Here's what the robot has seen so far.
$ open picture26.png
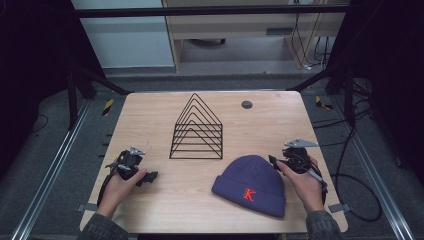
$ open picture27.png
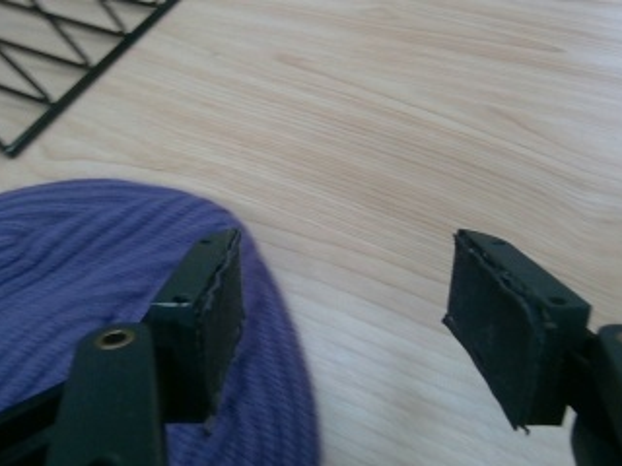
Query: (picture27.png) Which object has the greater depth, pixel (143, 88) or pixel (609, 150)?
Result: pixel (143, 88)
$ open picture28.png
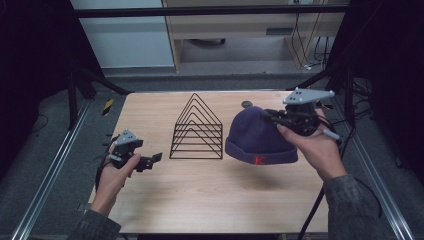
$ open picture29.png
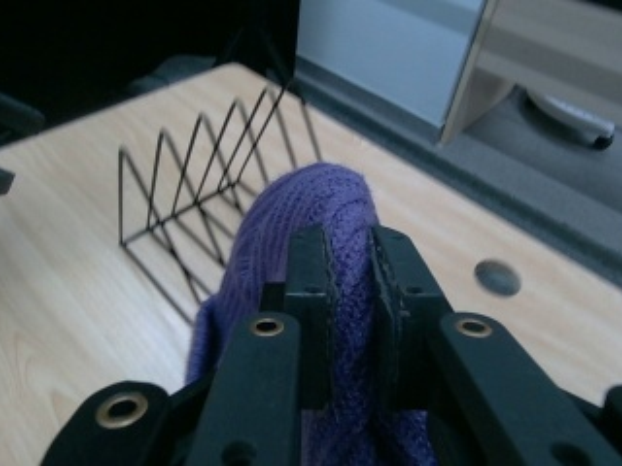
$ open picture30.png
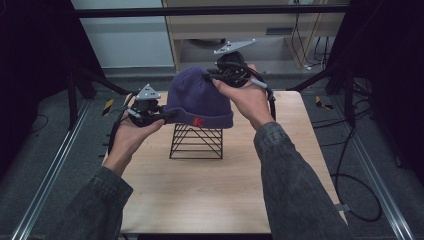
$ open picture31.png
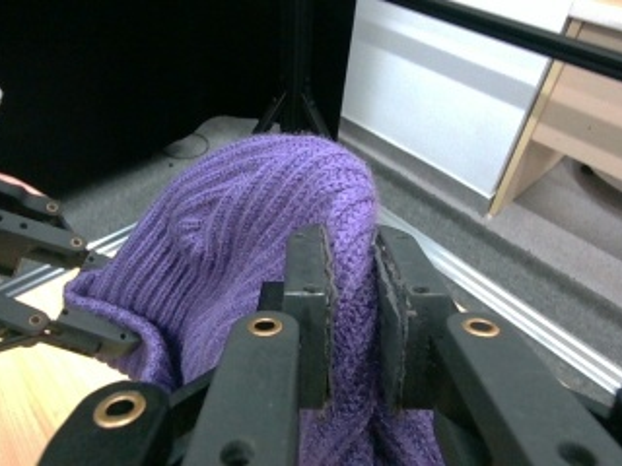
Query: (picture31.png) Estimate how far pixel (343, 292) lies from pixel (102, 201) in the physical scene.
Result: 64.7 inches
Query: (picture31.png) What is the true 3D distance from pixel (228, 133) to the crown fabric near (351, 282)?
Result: 69.8 inches
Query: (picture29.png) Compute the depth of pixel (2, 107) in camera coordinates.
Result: 14.3 inches
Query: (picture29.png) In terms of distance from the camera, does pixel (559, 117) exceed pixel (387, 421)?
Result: yep
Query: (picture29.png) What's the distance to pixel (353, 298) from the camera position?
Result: 3.6 inches
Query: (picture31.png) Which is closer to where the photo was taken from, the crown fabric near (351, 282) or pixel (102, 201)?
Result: the crown fabric near (351, 282)
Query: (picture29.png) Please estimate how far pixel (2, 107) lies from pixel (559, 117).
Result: 72.0 inches
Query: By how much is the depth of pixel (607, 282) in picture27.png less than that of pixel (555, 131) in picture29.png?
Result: 61.2 inches
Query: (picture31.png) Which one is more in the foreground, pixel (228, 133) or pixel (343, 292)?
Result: pixel (343, 292)
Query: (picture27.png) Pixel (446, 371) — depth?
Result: 5.7 inches
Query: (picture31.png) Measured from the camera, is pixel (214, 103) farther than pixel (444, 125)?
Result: yep
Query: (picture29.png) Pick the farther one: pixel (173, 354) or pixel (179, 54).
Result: pixel (179, 54)
